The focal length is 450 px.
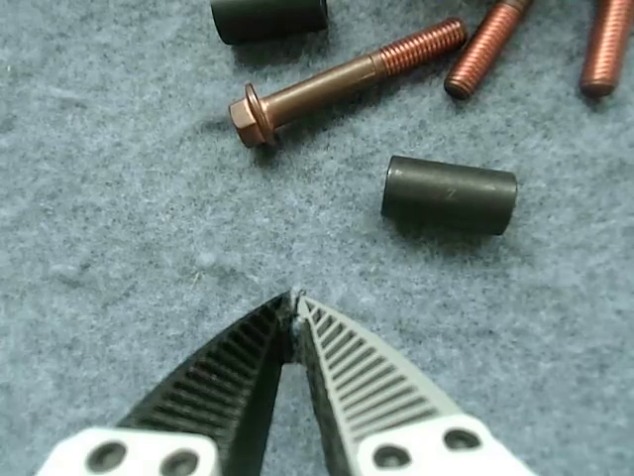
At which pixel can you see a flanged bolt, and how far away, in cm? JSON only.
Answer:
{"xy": [337, 83], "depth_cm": 13.6}

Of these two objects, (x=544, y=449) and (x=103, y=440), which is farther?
(x=544, y=449)

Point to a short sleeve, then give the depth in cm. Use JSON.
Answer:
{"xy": [451, 194], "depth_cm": 12.1}

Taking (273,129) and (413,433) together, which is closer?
(413,433)

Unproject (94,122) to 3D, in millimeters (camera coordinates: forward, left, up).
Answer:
(156, 77, 40)

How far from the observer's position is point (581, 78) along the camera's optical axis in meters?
0.131

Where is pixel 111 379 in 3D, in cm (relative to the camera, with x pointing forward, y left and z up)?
(14.6, 6.7, -4.6)

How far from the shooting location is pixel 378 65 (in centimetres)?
13.5

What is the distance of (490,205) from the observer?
0.119 m

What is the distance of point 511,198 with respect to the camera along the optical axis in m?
0.118

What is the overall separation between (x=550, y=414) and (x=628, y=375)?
2.4cm

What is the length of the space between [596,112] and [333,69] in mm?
79

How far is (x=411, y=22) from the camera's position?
143mm

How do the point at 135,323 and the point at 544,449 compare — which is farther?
the point at 135,323

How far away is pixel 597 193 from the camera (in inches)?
5.11

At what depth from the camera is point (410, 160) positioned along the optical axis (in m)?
0.126

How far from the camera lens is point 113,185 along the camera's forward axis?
0.153 meters

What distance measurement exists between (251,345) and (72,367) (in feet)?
0.260

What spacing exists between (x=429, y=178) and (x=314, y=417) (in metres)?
0.079
